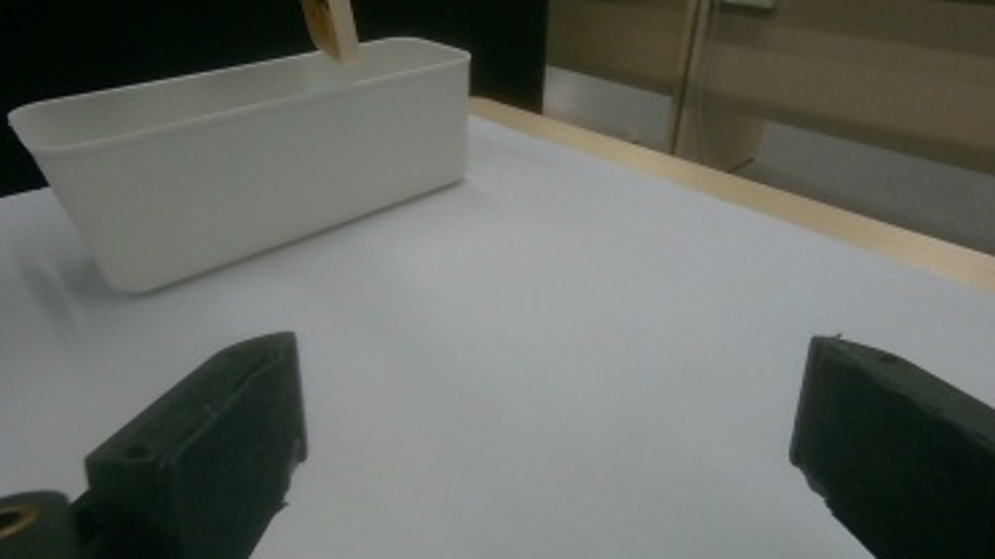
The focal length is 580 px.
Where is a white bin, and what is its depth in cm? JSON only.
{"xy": [204, 167], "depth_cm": 33.0}
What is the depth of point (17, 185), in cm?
61.4
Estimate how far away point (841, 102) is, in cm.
144.3
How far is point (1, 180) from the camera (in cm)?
60.3
